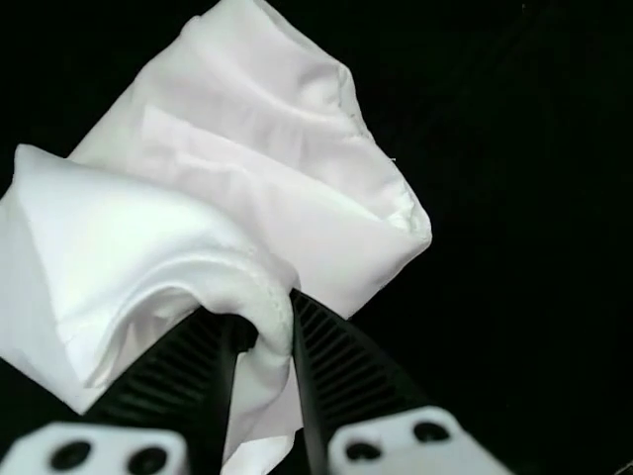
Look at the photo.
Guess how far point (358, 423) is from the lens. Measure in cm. 8.6 cm
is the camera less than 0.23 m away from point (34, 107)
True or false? True
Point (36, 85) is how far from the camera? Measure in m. 0.179 m
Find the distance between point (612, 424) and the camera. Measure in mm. 187 mm
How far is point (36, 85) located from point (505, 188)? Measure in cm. 18.9 cm
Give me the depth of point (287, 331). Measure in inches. 5.1 in
